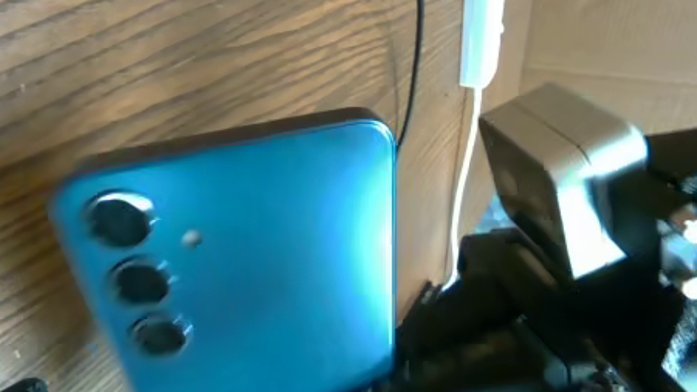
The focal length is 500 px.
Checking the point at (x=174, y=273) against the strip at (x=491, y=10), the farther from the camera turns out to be the strip at (x=491, y=10).
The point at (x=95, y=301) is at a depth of eleven centimetres.
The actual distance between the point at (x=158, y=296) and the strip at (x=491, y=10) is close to forty-seven centimetres.
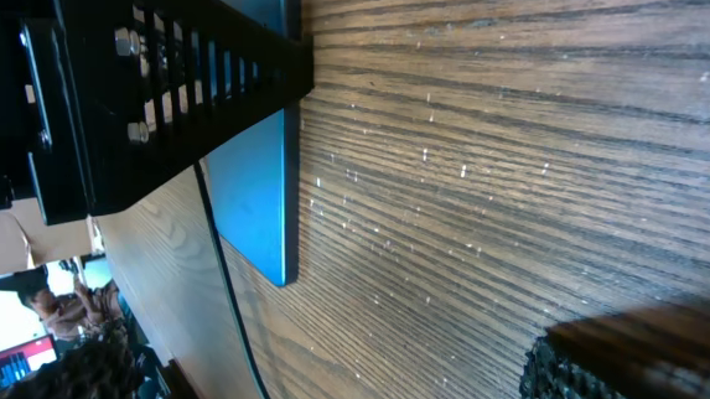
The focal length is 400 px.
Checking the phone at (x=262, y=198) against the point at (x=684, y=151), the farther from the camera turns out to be the phone at (x=262, y=198).
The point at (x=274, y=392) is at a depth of twenty-four centimetres.
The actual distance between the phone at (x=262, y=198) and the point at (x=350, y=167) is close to six centimetres.
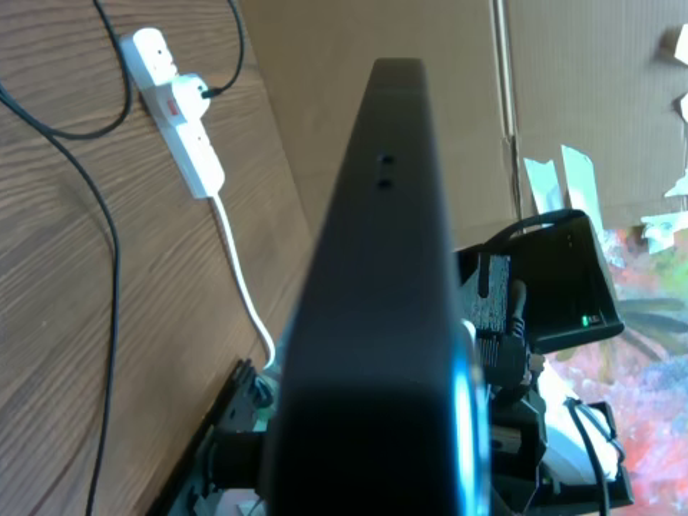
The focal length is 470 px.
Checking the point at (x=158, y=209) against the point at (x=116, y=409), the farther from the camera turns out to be the point at (x=158, y=209).
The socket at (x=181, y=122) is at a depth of fifty-six centimetres.
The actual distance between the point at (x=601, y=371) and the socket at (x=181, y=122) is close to one hundred four centimetres.
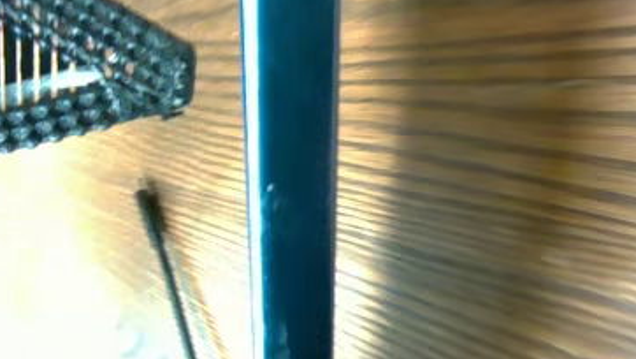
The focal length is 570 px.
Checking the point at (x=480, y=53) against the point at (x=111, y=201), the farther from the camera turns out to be the point at (x=111, y=201).
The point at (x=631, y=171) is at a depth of ten centimetres.
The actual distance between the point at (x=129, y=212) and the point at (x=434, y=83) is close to twenty centimetres.
